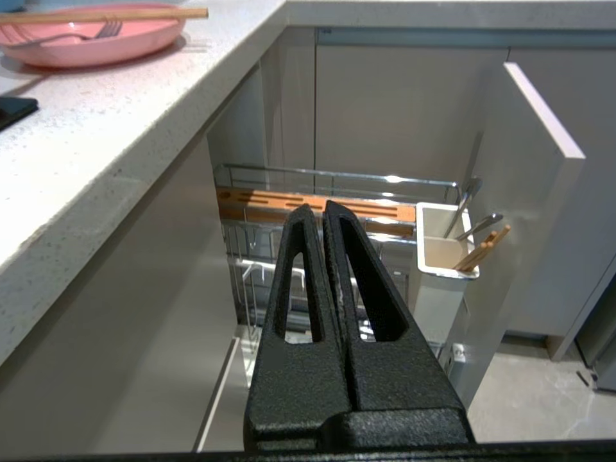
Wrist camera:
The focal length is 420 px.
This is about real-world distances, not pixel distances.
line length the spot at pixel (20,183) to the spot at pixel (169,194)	158 millimeters.
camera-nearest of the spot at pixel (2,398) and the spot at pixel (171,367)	The spot at pixel (2,398).
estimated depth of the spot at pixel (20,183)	229 millimeters.
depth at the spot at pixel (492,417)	951 millimeters.
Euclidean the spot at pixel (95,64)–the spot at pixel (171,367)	313 millimeters.
